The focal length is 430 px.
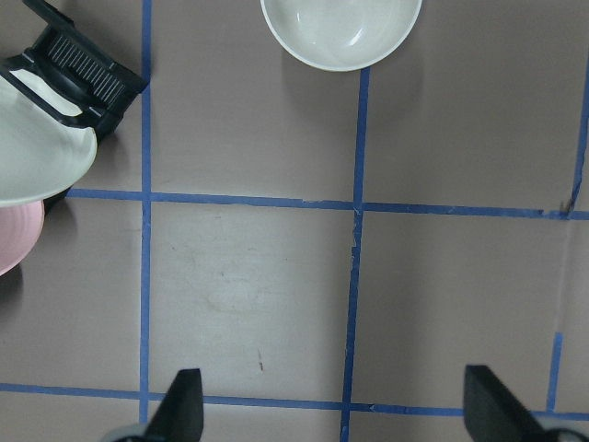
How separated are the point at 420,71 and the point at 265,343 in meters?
0.348

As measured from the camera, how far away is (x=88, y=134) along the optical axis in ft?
1.436

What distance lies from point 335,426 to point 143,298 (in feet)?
0.899

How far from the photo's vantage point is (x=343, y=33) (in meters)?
0.446

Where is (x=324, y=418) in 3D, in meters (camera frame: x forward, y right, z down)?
(0.515, 0.027, 0.238)

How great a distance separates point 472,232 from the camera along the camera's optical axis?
481 millimetres

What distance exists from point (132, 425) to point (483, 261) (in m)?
0.459

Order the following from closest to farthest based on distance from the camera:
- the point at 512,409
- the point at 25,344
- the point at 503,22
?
the point at 512,409, the point at 503,22, the point at 25,344

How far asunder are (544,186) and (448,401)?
0.272 m

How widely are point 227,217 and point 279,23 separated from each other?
208 mm

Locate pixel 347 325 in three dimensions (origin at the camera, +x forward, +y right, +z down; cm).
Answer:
(50.0, 5.3, 12.3)

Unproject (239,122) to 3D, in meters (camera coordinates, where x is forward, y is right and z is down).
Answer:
(0.467, -0.068, -0.106)

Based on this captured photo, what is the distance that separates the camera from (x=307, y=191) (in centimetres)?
47.8

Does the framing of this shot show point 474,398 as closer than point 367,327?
Yes

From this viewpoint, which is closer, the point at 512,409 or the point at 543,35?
the point at 512,409

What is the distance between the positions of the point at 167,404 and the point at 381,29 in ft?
1.360

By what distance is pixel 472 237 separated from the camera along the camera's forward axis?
482mm

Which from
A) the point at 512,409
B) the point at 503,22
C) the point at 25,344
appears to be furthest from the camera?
the point at 25,344

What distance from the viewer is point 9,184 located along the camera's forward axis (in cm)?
36.9

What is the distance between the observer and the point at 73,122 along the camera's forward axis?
0.421 metres

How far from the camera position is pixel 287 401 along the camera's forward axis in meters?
0.513

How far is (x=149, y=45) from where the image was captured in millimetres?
455
